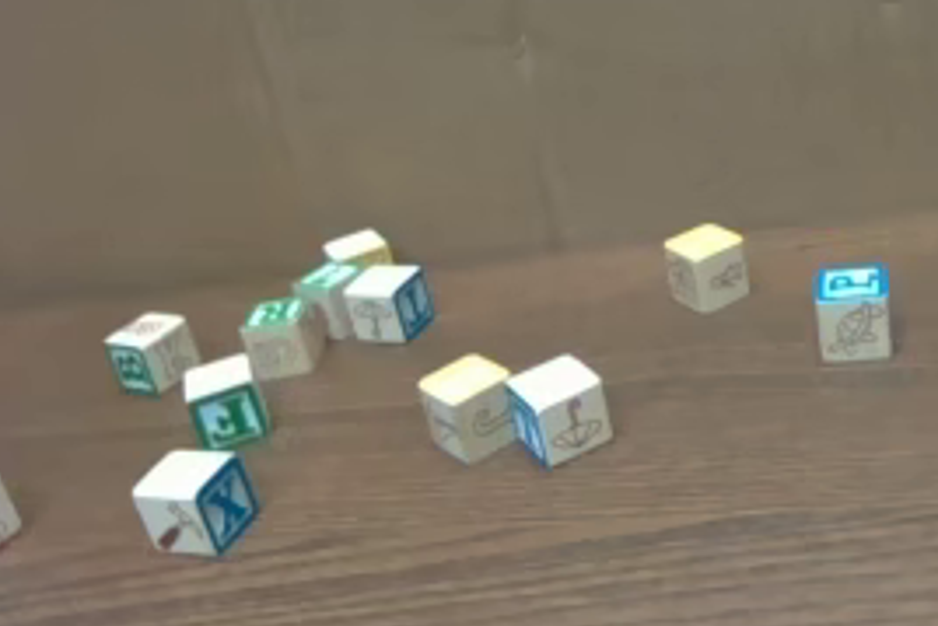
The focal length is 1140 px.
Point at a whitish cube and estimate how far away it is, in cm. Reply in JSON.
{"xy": [561, 424], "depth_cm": 45.3}
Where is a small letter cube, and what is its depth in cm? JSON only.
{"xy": [852, 285], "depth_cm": 48.3}
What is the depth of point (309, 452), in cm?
50.2
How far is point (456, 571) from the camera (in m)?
0.41
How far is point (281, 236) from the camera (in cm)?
69.3
